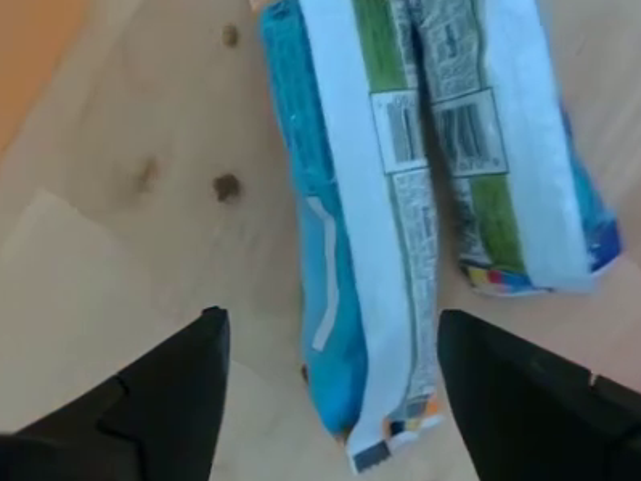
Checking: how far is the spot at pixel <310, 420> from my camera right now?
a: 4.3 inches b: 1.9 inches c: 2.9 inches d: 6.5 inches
d
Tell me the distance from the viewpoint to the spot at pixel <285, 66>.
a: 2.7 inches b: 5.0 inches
b
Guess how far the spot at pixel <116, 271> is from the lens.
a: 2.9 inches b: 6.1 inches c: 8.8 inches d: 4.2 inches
b
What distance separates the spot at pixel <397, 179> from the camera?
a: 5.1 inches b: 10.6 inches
a
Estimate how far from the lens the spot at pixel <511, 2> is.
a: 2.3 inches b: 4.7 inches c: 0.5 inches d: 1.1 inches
b
